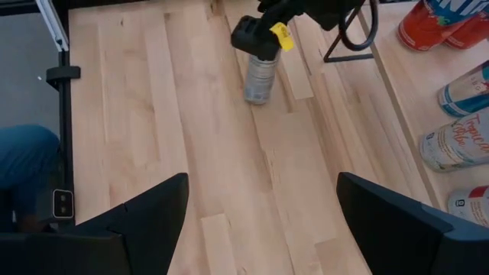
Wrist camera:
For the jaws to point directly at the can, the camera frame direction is up.
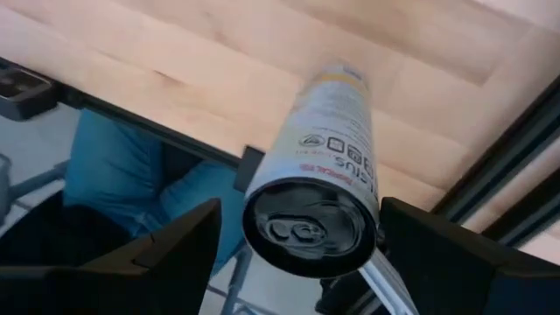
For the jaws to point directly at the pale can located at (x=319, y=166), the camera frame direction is up.
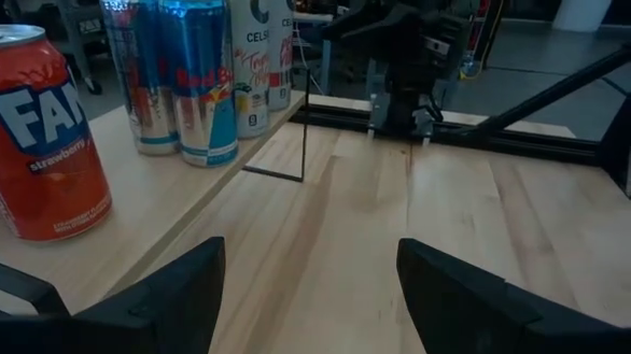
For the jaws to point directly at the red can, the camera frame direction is up.
